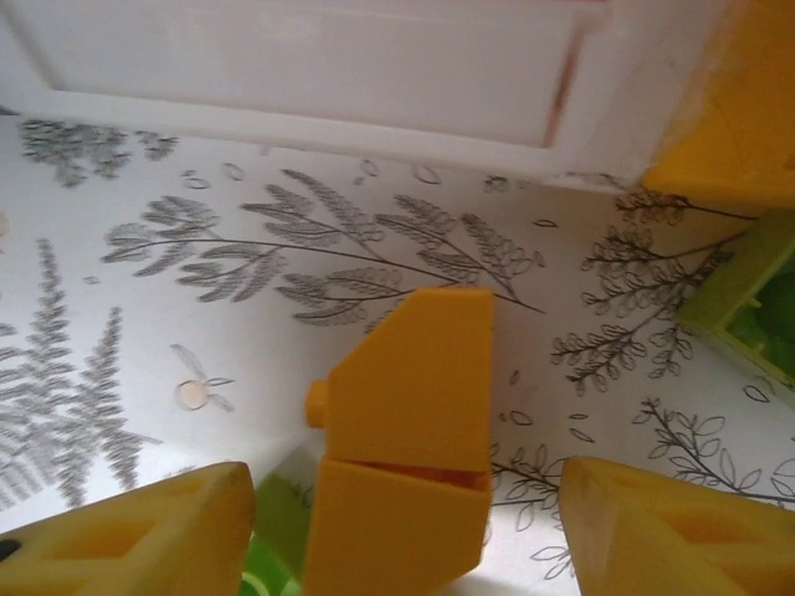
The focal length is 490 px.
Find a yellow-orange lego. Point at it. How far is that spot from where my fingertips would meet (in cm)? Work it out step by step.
Where the fingertips would meet: pixel (407, 482), depth ~ 9.3 cm
Yellow-orange lego: pixel (410, 435), depth ~ 8.4 cm
Ahead = object depth - fingertip depth = 8.4 - 9.3 = -0.9 cm
Right of the fingertips ~ 0.0 cm
Down from the fingertips ~ -1.2 cm
Distance = sqrt(ahead**2 + right**2 + down**2) = sqrt((-0.9)**2 + 0.0**2 + (-1.2)**2) = 1.5 cm
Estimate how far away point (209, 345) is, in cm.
12.3
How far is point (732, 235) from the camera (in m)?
0.10
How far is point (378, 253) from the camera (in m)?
0.12
